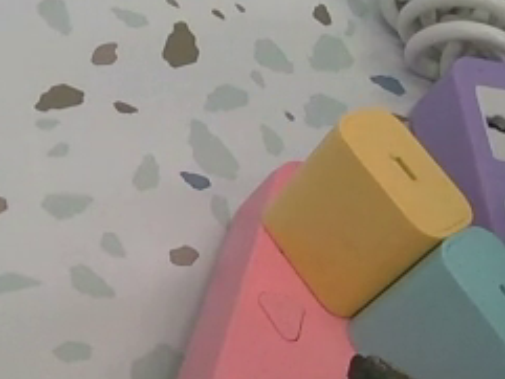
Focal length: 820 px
> To slide the yellow adapter at (367, 210) away from the teal adapter at (466, 321), which way do I push it, left or right, from the camera's view?
left
> After img = np.fliplr(img), which side of the yellow adapter at (367, 210) is the teal adapter at (466, 321) on, left or right?
left
